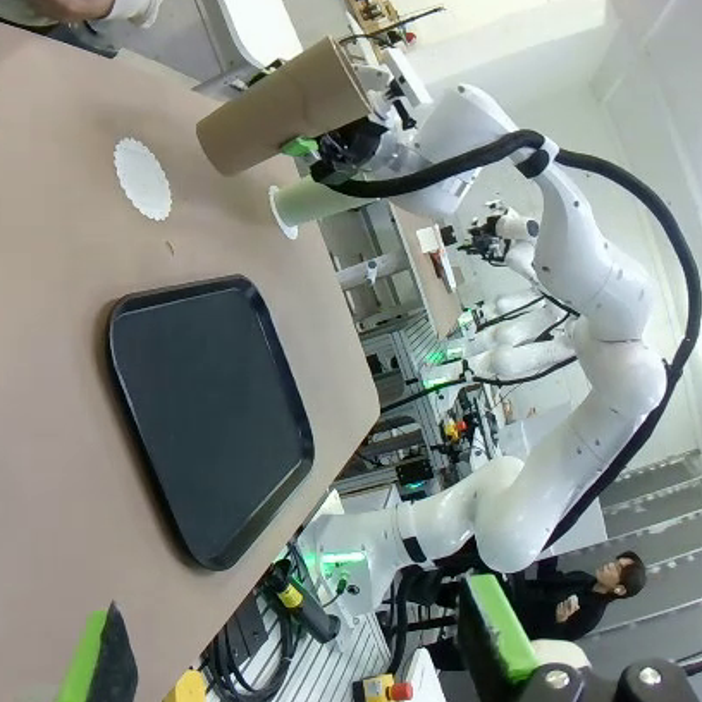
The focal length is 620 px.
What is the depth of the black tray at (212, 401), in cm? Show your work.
Real span ≈ 26.4 cm
Opposite edges: (169, 290), (260, 531)
Span in the image = √((260 − 169)² + (531 − 290)²) = 258 px
Distance from the camera = focal length × real span / span in the image = 620 × 26.4 / 258 = 63.4 cm
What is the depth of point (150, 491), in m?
0.50
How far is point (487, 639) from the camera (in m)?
0.12
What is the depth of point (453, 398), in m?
2.58
